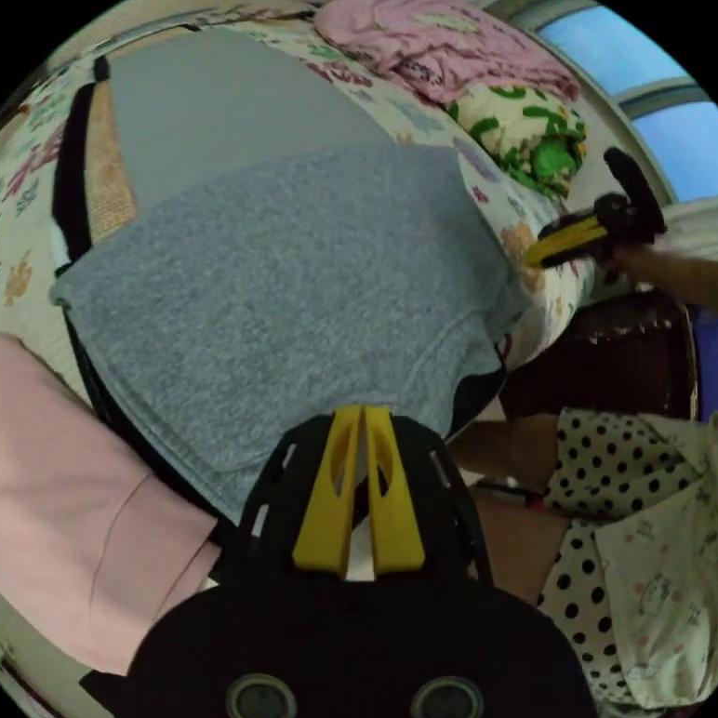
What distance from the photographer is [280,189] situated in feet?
1.123

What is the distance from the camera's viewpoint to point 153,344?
24.5 cm

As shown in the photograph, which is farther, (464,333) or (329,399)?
(464,333)

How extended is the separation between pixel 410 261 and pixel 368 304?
117mm

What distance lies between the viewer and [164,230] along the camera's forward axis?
0.269 m

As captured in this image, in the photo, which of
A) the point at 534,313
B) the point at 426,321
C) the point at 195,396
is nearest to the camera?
the point at 195,396

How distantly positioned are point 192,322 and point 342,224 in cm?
24.9

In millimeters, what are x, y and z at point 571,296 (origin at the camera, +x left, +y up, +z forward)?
(-772, 263, 766)

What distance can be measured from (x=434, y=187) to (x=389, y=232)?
0.217 metres

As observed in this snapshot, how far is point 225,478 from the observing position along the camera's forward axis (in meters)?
0.237

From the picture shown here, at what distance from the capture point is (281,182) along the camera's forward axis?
34.6cm

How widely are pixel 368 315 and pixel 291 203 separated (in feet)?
0.670

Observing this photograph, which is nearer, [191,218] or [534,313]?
[191,218]

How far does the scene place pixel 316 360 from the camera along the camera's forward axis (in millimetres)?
312

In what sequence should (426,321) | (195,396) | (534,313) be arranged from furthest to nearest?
(534,313)
(426,321)
(195,396)

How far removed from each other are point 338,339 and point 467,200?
0.499 m

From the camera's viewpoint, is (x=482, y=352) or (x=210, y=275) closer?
(x=210, y=275)

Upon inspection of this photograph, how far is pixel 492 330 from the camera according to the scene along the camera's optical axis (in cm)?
46.5

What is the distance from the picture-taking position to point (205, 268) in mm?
282

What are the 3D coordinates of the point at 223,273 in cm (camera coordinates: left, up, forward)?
(16.3, 10.8, 29.0)

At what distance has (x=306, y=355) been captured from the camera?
308mm

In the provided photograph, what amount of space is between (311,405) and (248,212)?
0.905 feet

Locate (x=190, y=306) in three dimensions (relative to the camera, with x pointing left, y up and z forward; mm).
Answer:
(195, 67, 268)
